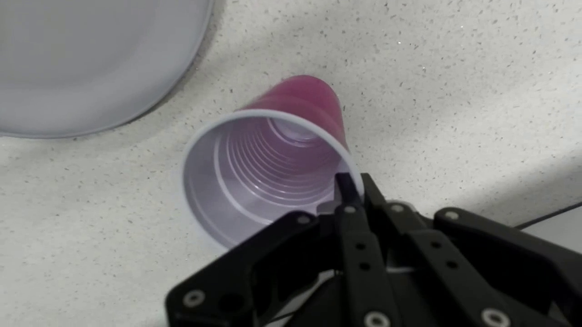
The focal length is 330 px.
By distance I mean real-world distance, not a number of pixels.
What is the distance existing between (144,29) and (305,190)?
0.494 feet

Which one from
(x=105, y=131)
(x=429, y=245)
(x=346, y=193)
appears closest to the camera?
(x=429, y=245)

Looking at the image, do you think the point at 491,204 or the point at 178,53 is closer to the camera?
the point at 178,53

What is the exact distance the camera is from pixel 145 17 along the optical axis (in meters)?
0.21

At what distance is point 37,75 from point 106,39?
0.06 m

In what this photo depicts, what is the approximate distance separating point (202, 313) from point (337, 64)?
21.0 centimetres

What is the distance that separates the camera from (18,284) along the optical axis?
35.1 centimetres

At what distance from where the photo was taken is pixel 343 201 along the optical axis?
5.30 inches

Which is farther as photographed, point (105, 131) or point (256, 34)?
point (105, 131)

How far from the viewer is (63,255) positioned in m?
0.33

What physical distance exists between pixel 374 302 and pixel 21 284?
425 millimetres

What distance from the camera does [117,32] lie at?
0.720 feet

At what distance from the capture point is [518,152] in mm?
316

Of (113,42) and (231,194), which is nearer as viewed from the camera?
(231,194)

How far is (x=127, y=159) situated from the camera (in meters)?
0.28

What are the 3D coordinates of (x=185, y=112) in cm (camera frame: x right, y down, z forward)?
(-8.5, -3.7, 26.1)

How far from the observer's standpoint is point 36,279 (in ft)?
1.15

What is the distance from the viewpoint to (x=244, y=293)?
8.6 cm

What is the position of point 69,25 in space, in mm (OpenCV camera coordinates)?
(-145, -87, 215)

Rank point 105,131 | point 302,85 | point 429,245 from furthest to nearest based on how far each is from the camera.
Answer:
point 105,131 → point 302,85 → point 429,245

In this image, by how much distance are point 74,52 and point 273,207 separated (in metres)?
0.17

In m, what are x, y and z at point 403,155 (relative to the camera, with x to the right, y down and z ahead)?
(0.100, -0.004, 0.304)

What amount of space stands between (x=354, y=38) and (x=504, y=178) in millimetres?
219
